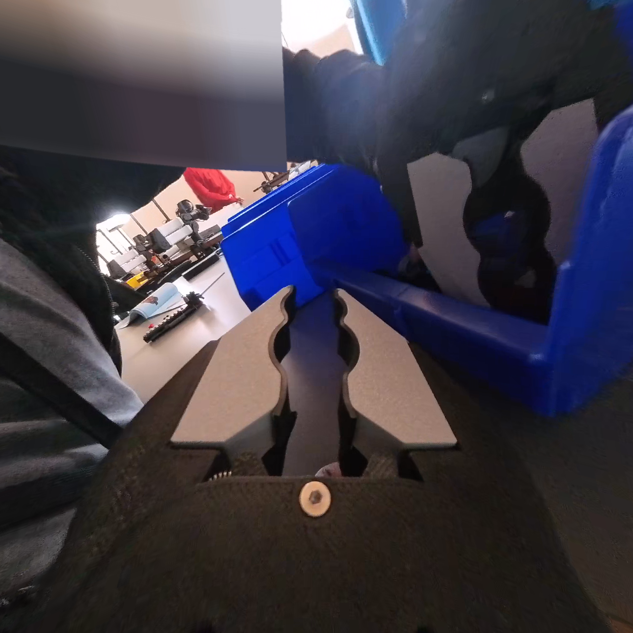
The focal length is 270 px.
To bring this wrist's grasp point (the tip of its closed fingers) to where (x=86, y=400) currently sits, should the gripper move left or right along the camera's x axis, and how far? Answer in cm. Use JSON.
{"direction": "left", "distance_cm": 15.9}

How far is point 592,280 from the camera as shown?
6.2 cm

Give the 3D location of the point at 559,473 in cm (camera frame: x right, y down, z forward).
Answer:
(8.6, 5.5, 9.3)

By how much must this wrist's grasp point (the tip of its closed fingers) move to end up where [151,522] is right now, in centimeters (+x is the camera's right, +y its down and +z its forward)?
(-2.8, 5.1, -10.6)

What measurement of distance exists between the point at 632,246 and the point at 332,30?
433.1cm

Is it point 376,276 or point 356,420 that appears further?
point 376,276

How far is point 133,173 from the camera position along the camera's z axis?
0.24m

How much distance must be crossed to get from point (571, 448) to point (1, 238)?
1.155 feet

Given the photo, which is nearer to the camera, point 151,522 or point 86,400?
point 151,522

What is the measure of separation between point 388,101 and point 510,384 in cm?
13.9

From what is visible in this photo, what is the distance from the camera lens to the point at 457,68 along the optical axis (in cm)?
11.6

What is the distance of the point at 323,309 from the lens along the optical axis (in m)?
0.27

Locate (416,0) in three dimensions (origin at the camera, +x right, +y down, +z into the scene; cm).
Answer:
(4.3, -13.7, 11.5)

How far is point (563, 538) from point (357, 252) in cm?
22.0

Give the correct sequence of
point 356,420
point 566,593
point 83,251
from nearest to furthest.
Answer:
1. point 566,593
2. point 356,420
3. point 83,251

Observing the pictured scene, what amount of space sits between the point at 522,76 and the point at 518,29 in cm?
1.9

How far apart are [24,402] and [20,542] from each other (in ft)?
0.23

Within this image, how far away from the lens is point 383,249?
26.3cm

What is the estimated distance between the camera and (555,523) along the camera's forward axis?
85mm

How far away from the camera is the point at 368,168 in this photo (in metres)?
0.20

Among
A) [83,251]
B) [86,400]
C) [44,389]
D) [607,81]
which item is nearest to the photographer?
[607,81]

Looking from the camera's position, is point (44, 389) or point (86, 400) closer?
point (44, 389)

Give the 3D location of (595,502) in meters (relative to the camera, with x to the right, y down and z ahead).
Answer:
(0.088, 0.059, 0.084)

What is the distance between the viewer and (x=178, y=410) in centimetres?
7.1

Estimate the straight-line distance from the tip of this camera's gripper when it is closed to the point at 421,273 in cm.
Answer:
10.7

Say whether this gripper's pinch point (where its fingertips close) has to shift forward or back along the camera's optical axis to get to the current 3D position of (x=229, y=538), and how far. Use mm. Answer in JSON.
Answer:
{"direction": "back", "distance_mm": 108}

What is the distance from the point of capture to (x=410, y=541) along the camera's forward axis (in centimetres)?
4.5
